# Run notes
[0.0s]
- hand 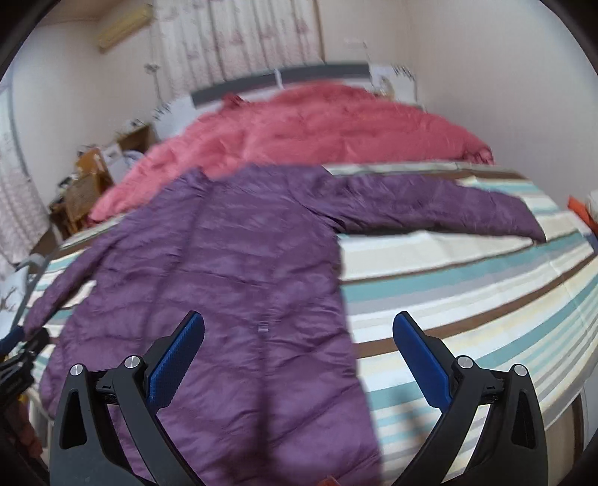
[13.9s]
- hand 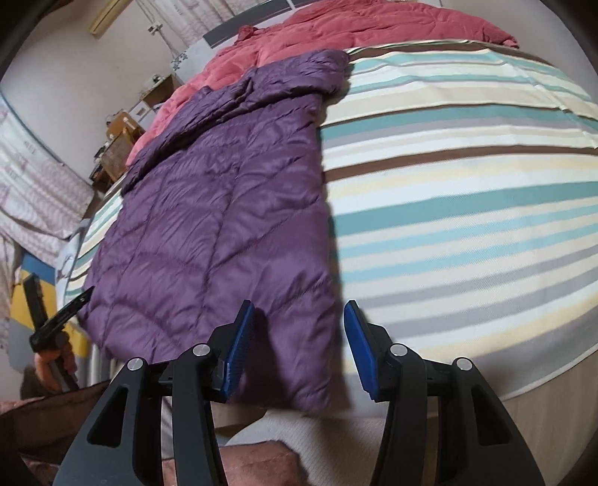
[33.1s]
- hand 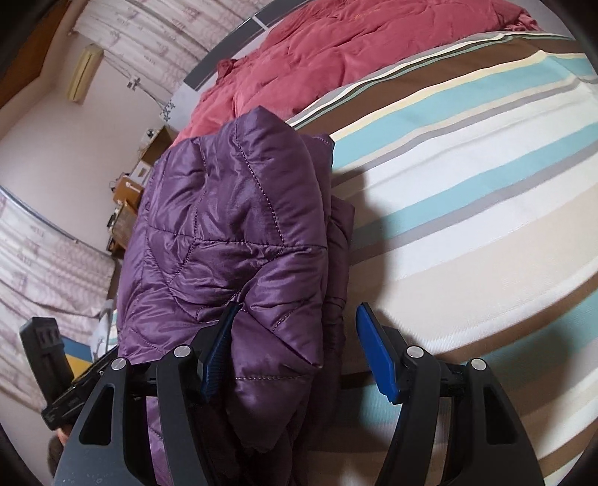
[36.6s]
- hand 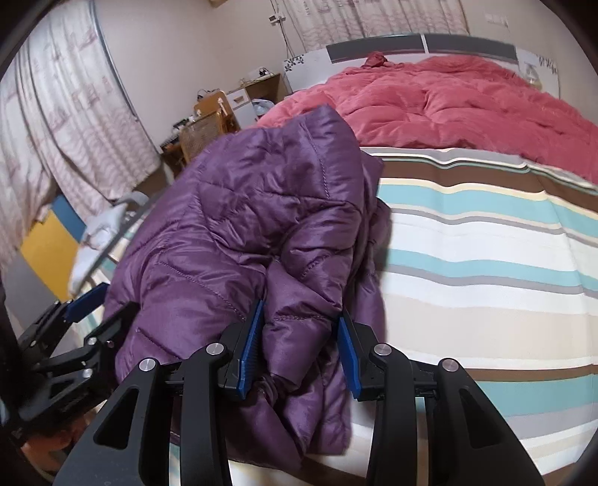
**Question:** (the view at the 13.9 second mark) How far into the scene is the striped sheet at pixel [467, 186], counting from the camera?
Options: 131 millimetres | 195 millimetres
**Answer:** 131 millimetres

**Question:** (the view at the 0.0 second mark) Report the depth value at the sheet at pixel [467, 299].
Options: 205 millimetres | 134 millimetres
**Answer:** 205 millimetres

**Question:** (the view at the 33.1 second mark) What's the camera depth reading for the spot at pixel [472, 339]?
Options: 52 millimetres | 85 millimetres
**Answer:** 85 millimetres

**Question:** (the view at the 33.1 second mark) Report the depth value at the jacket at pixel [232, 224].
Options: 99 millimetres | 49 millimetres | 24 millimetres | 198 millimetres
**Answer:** 99 millimetres

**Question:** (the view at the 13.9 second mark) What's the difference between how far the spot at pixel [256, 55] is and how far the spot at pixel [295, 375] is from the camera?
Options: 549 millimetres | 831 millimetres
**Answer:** 549 millimetres

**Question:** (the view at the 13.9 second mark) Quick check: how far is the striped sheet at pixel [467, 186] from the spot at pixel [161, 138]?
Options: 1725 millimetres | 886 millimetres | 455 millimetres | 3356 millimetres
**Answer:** 455 millimetres

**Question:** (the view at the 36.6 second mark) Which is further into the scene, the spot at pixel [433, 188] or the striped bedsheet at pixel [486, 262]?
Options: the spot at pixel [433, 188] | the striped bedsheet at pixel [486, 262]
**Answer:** the spot at pixel [433, 188]

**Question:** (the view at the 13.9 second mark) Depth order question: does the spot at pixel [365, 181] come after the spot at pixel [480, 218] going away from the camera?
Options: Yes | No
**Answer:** Yes

